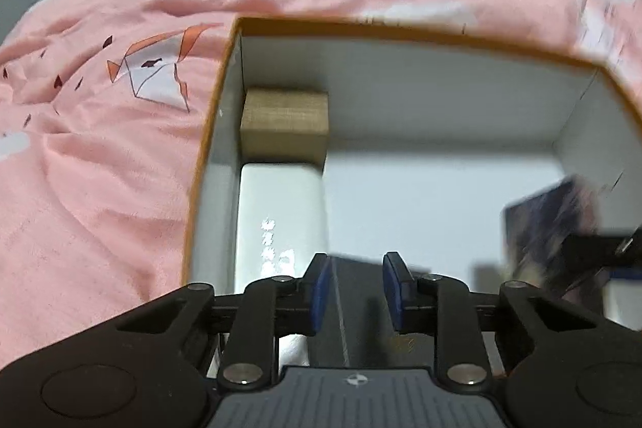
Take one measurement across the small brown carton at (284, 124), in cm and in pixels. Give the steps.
Real span ≈ 5.0 cm
Edge pixels: (281, 160), (287, 89)
Span in pixels = √((287 - 281)² + (160 - 89)²) = 71 px
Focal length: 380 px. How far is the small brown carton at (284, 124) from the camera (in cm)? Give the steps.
Distance from the camera = focal length × real span / span in pixels = 380 × 5.0 / 71 = 26.8 cm
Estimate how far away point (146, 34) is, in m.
0.293
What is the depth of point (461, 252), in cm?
27.0
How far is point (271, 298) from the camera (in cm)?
9.1
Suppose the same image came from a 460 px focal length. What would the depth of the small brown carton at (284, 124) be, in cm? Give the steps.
Distance from the camera = focal length × real span / span in pixels = 460 × 5.0 / 71 = 32.4 cm
